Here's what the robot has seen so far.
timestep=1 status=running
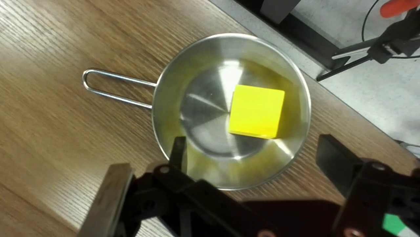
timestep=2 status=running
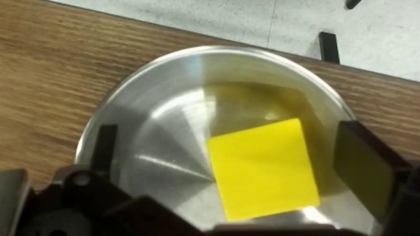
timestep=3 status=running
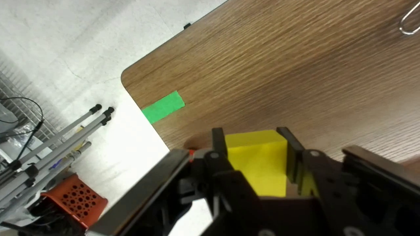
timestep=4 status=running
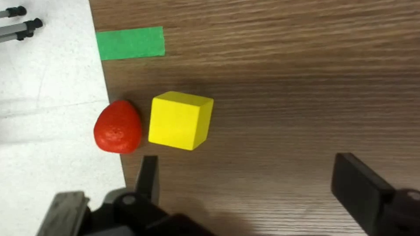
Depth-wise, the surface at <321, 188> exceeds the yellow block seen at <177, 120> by 4.2 cm.
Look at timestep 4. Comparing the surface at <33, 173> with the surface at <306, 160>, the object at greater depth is the surface at <33, 173>.
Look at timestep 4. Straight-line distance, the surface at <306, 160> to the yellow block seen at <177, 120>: 12.3 cm.
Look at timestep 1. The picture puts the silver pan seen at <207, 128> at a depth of 23.5 cm.
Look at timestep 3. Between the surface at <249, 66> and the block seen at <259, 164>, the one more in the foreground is the block seen at <259, 164>.
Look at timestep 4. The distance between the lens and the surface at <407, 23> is 24.4 cm.
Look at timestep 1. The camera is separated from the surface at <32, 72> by 24.5 cm.
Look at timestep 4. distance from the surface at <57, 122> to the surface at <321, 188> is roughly 102.9 cm
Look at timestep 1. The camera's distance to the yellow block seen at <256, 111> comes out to 20.3 cm.
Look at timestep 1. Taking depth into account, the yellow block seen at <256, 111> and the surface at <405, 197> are 11.3 cm apart.
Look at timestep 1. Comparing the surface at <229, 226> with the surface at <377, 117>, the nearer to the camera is the surface at <229, 226>.
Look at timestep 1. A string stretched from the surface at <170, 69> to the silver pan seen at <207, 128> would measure 6.5 cm.
